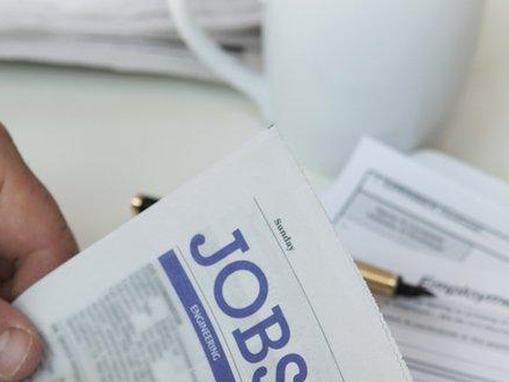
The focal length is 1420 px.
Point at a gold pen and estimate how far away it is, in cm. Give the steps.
Pixel: (366, 271)
Edges: (130, 199), (433, 294)
Apparent size = √((433 − 130)² + (294 − 199)²) = 318 px
Actual size ≈ 13.3 cm
Depth = focal length × actual size ÷ apparent size = 1420 × 13.3 ÷ 318 = 59.4 cm
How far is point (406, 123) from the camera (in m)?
0.643
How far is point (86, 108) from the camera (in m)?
0.675
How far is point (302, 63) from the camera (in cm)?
60.8
